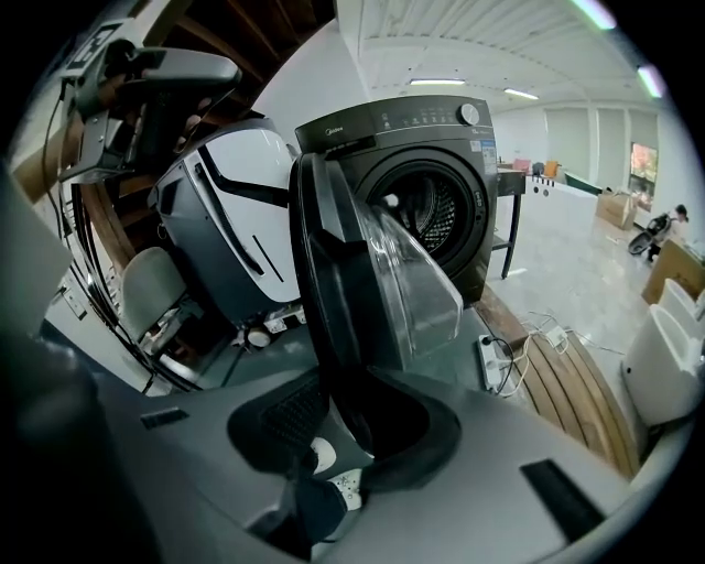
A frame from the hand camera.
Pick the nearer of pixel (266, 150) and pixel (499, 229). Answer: Pixel (266, 150) is closer to the camera.
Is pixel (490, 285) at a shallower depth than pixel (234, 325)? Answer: no
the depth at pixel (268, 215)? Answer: About 0.571 m from the camera.
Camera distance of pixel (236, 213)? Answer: I'd say 0.523 m.
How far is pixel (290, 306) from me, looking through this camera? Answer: About 0.854 m from the camera.
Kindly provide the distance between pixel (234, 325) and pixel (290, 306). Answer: My estimate is 0.344 m.
